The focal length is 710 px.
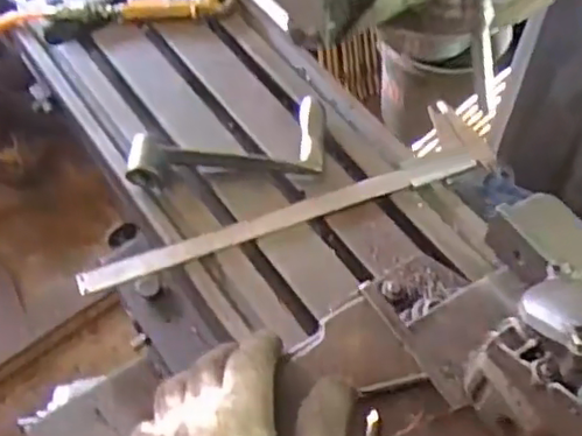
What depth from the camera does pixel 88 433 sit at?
0.72 metres

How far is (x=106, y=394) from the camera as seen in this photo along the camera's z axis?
2.444 ft

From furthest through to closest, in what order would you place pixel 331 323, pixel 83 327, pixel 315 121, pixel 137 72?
1. pixel 83 327
2. pixel 137 72
3. pixel 315 121
4. pixel 331 323

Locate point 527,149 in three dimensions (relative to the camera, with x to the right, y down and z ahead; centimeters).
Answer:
(25.3, -7.3, 75.9)

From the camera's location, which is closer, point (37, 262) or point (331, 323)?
point (331, 323)

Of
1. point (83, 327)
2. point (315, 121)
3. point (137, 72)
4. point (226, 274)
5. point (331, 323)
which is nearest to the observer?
point (331, 323)

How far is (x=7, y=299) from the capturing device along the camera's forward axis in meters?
1.51

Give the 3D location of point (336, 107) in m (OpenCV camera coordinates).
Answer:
(0.045, -0.109, 0.703)

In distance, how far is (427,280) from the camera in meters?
0.58

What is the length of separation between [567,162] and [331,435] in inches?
18.99

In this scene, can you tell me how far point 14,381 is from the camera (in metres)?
1.43

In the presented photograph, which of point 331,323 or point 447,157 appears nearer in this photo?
point 331,323

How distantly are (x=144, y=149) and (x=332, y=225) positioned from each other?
18.2cm

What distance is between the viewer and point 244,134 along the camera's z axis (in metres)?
0.69

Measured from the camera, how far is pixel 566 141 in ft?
2.34

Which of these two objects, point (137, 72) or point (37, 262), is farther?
point (37, 262)

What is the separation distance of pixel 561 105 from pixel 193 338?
1.379 ft

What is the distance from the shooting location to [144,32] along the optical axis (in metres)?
0.77

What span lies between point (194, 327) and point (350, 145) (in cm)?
22.9

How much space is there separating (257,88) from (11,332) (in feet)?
3.30

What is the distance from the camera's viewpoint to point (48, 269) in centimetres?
152.3

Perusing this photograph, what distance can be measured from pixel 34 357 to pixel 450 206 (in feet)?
3.60

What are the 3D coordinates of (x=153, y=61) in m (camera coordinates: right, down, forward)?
(-0.145, -0.166, 0.749)
